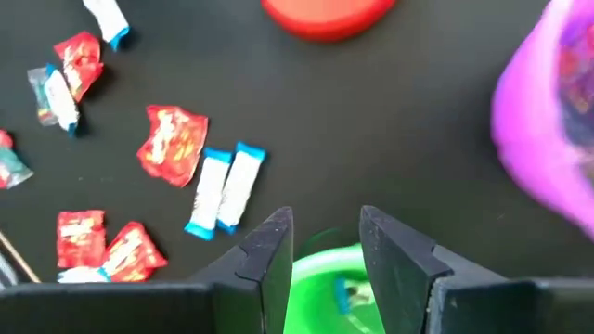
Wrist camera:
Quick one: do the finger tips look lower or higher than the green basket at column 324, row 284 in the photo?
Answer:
higher
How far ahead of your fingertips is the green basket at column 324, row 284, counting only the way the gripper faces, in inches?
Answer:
5.1 inches
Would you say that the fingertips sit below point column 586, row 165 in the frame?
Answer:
yes
